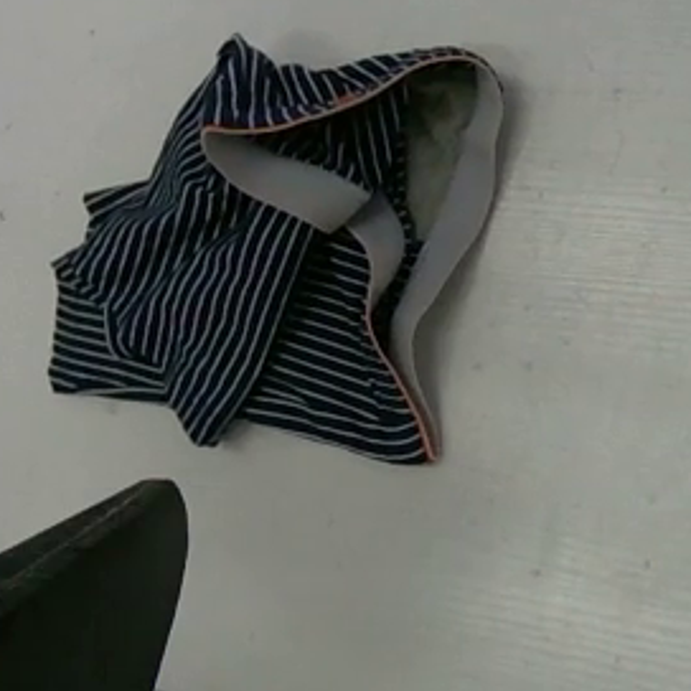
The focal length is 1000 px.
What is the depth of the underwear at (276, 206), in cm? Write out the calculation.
Real size ≈ 16.6 cm
Endpoints: (256, 423), (290, 64)
Size in the image = √((290 − 256)² + (423 − 64)²) = 361 px
Depth = focal length × real size ÷ size in the image = 1000 × 16.6 ÷ 361 = 46.0 cm
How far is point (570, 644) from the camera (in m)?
0.42
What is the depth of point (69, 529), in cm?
12.0
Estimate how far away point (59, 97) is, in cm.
55.0
